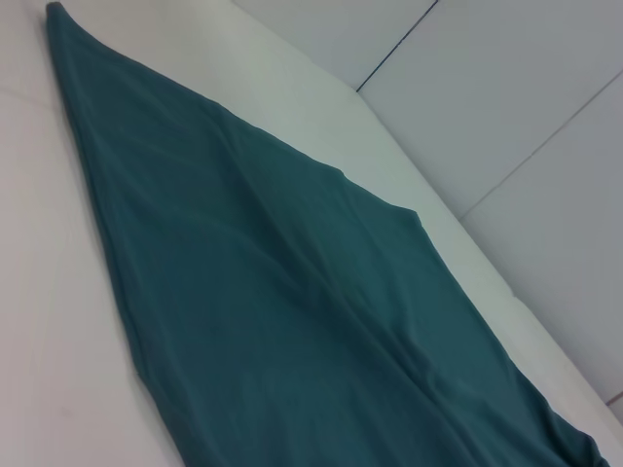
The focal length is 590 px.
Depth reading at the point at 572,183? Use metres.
0.965 m.
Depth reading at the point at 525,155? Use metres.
1.024 m.
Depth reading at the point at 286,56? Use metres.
1.022 m.
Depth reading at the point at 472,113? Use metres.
1.098 m.
